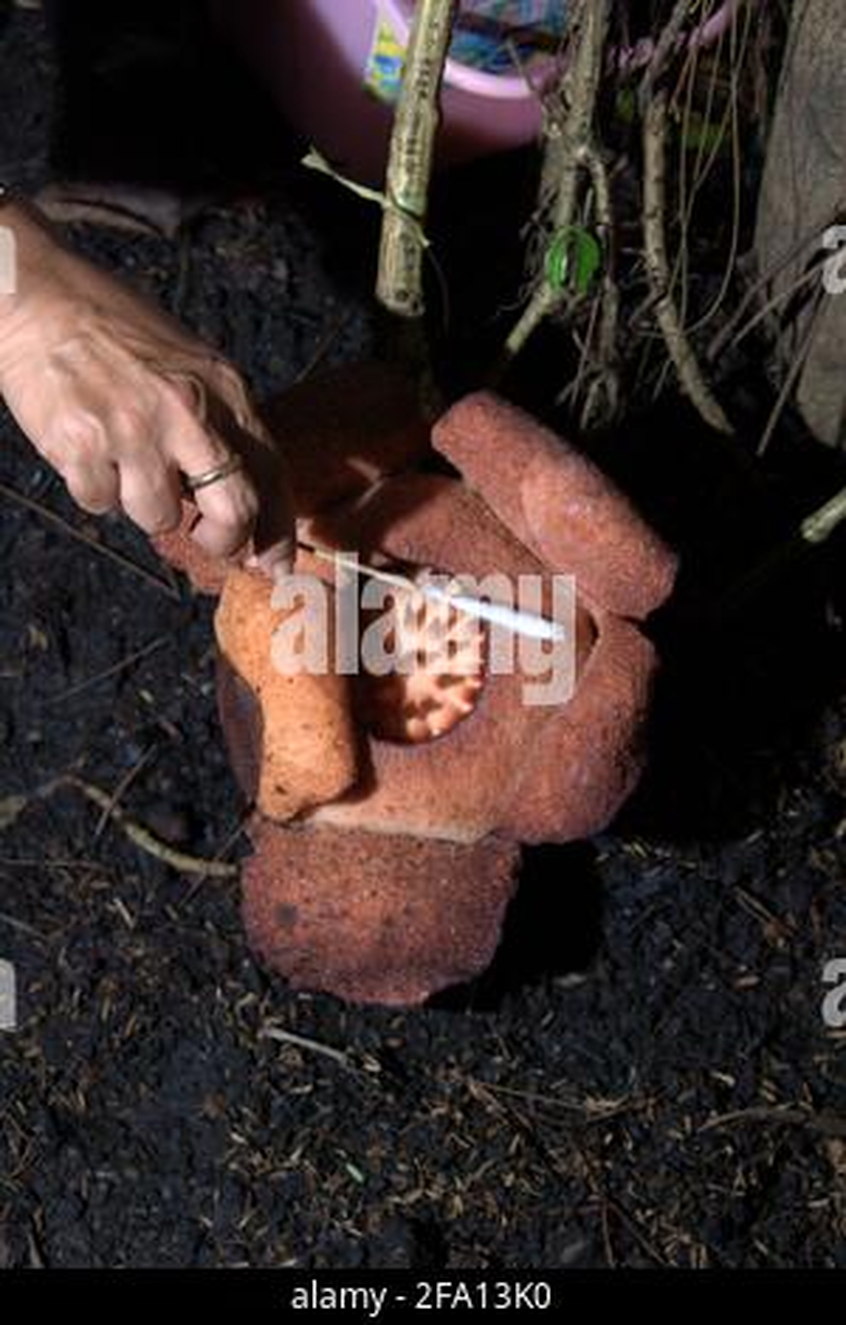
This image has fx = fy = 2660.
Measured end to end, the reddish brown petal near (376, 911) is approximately 0.13 m.
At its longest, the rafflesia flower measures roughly 0.32 m.
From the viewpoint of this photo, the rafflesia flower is 1.39 m away.
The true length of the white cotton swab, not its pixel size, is 0.14 m.
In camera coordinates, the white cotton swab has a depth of 1.38 m.
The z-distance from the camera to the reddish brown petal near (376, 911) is 1.37 m.
